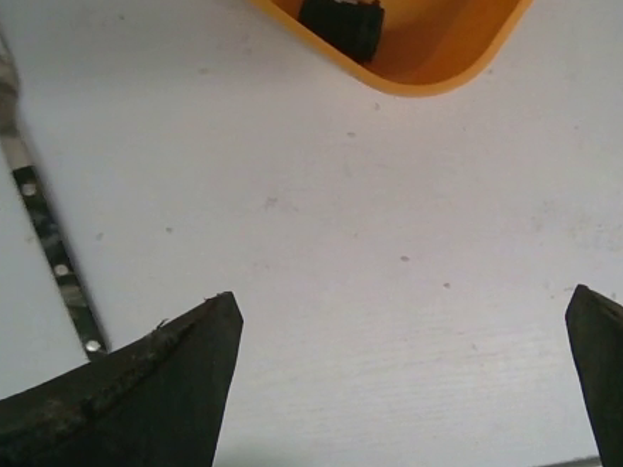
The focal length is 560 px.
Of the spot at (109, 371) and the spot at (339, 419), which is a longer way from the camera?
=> spot at (339, 419)
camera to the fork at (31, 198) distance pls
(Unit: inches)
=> 12.2
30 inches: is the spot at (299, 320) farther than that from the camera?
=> no
